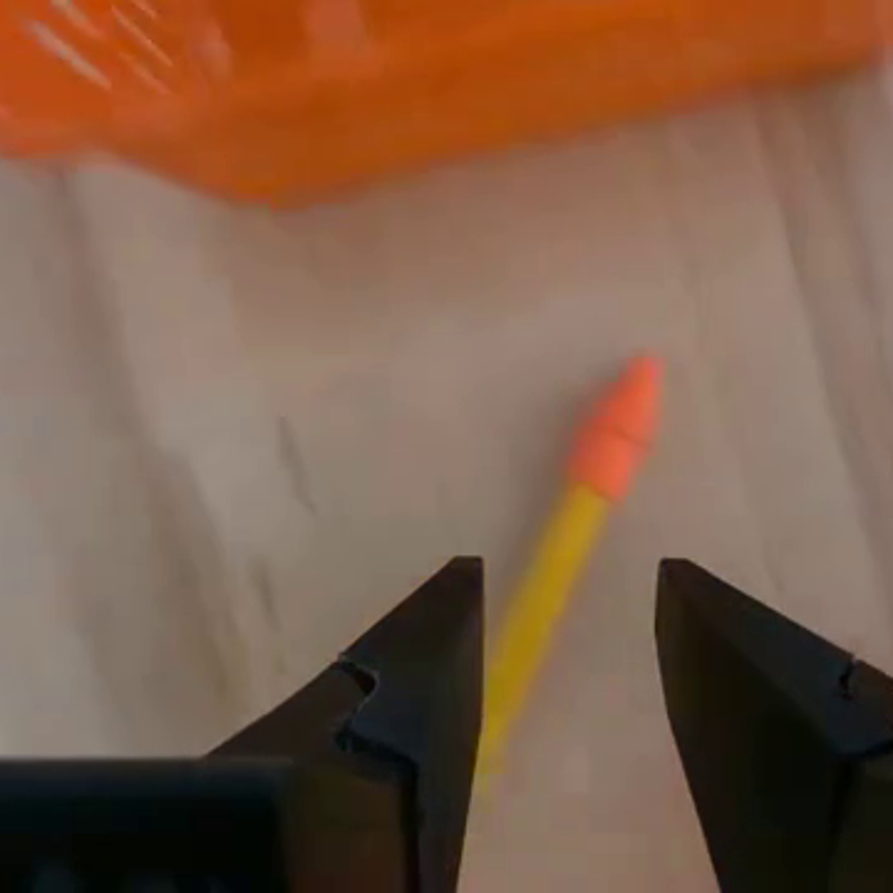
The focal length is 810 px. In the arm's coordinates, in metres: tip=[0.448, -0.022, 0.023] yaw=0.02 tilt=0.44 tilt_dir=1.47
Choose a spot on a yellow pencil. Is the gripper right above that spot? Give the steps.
Yellow pencil: at (616, 435)
Going straight down, the gripper lands at: (563, 576)
Gap right in the picture ≈ 0.007 m
Gap up in the picture ≈ 0.023 m
Picture right, in the arm's axes = (cos(yaw), sin(yaw)) = (cos(0.02), sin(0.02)) = (1.000, 0.020)
Picture up, in the arm's axes = (-sin(yaw), cos(yaw)) = (-0.020, 1.000)
Move = gap right · picture right + gap up · picture up = 0.007 · (1.000, 0.020) + 0.023 · (-0.020, 1.000) = (0.007, 0.023) m
New position = tip + move = (0.448, -0.022) + (0.007, 0.023) = (0.455, 0.001) m
Distance to move = √(0.007² + 0.023²) = 0.024 m
Lined up (within 0.02 m)? 0.024 ≥ 0.02, so no
